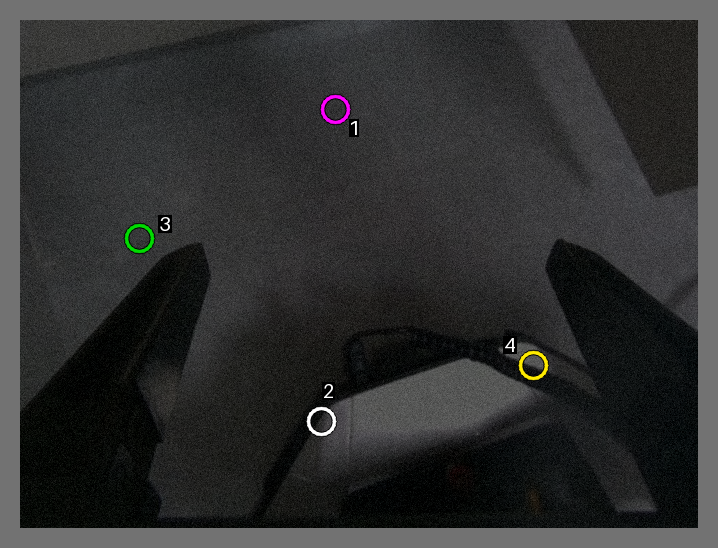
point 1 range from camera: 72.7 cm
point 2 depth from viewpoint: 44.3 cm
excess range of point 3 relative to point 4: 19.5 cm
